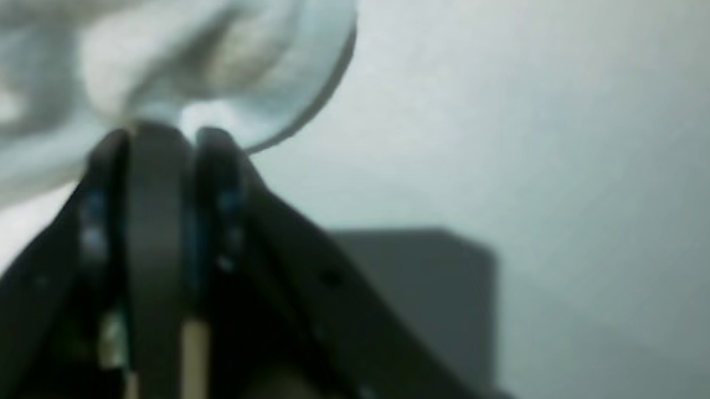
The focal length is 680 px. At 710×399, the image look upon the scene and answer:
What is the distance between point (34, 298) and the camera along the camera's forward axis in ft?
0.245

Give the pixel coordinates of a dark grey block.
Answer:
[422,288]

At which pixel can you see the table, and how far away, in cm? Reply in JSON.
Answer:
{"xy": [669, 78], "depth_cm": 12.8}

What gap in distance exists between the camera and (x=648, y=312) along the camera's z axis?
0.435ft

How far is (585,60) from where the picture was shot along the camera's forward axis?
129 mm

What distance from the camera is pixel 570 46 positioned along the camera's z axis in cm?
12.9

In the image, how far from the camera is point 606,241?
132 mm

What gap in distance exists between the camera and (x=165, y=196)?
0.295 feet
